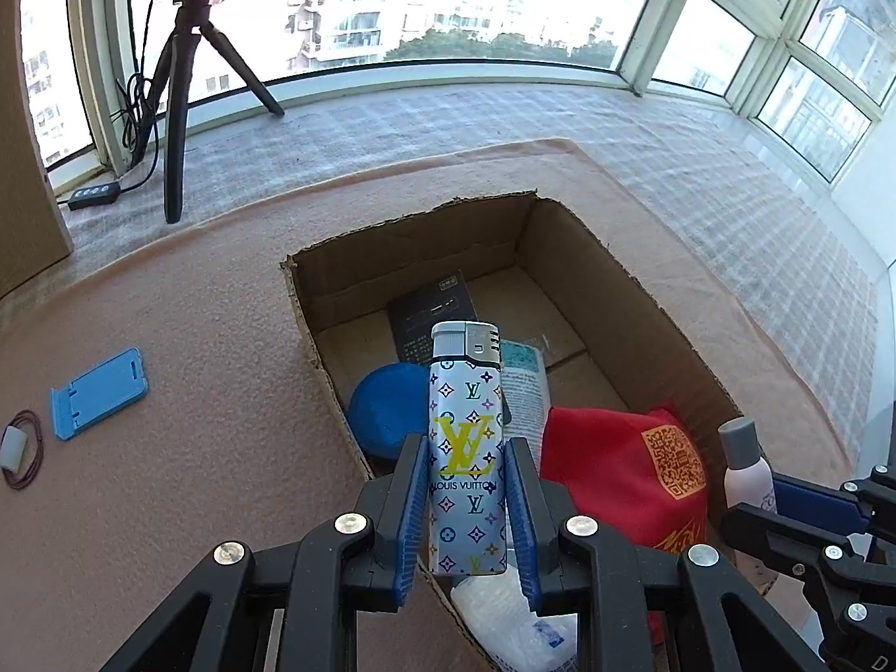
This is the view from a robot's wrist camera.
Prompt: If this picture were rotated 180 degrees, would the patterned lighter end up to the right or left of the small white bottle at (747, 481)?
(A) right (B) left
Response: (A)

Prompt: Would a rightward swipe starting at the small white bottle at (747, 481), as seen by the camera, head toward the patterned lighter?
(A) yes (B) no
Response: (B)

